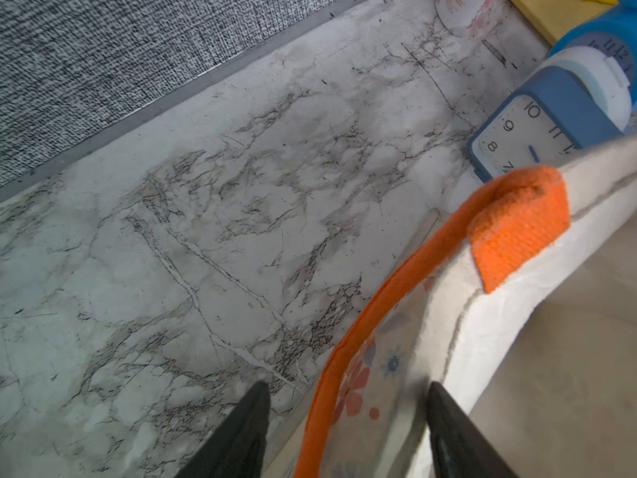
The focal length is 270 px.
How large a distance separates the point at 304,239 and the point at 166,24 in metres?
0.253

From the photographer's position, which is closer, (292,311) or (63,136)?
(292,311)

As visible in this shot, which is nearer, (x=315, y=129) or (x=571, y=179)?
(x=571, y=179)

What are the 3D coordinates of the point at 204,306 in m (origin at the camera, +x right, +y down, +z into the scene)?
(-0.116, 0.066, 0.288)

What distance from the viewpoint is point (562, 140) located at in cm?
20.1

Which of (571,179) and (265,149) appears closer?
(571,179)

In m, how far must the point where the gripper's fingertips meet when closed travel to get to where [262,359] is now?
0.205

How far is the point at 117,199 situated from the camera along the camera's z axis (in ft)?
1.023

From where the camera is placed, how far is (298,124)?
317 millimetres

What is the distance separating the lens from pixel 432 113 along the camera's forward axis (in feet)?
1.025

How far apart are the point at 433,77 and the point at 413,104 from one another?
0.045 meters

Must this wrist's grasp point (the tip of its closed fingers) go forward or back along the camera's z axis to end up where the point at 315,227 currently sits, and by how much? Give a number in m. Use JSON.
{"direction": "forward", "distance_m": 0.202}

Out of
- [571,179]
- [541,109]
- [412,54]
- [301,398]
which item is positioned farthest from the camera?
[412,54]

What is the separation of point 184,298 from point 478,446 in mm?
289

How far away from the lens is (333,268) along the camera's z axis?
28.9 cm

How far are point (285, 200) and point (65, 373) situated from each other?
26.6 cm

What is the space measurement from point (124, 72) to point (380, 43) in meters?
0.292

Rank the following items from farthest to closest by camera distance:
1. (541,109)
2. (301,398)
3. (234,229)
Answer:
1. (234,229)
2. (301,398)
3. (541,109)

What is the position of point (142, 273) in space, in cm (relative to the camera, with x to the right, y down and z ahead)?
(-18.1, 3.4, 29.7)

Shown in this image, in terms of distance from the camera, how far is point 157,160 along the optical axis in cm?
31.8

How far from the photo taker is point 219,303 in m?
0.288

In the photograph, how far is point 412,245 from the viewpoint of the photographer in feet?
0.946

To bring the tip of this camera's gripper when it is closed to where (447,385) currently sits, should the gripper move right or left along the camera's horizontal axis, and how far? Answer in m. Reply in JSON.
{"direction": "right", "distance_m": 0.037}

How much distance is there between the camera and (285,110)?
1.052 ft

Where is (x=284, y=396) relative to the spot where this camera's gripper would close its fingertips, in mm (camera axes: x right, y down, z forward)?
(-42, 97, 177)

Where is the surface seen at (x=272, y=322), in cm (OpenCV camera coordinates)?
(-4.6, 8.2, 28.3)

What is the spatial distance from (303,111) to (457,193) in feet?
0.655
